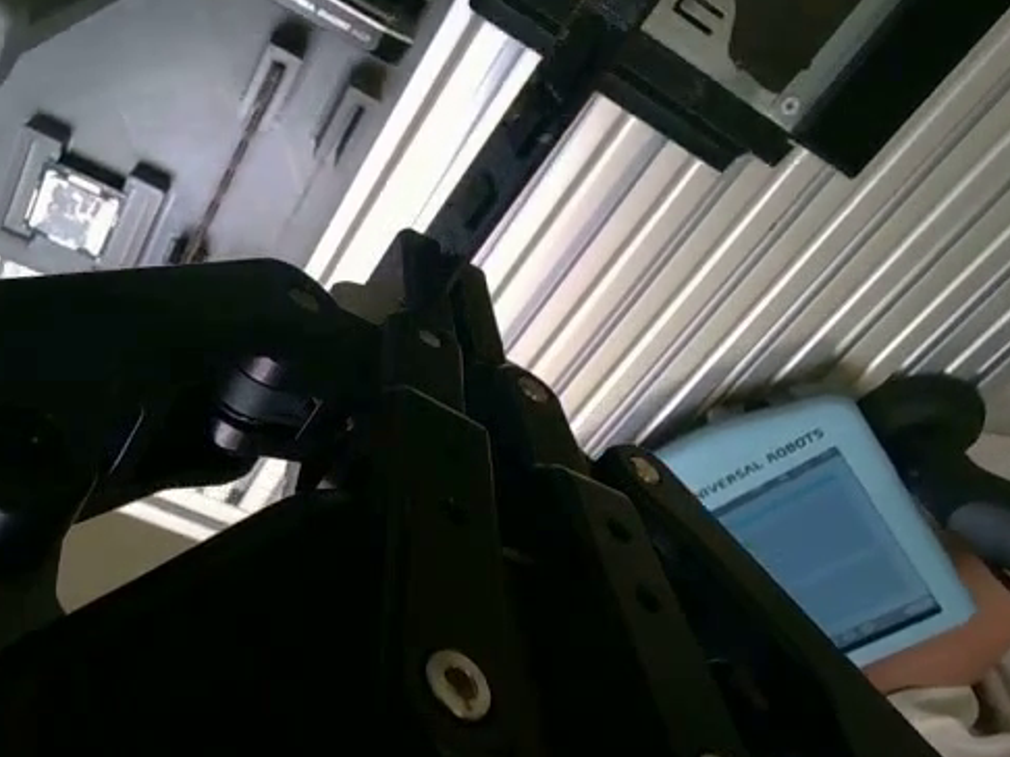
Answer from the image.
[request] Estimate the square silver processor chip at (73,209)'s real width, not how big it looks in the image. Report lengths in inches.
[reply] 1.4 inches
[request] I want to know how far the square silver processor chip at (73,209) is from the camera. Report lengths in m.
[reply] 0.363 meters
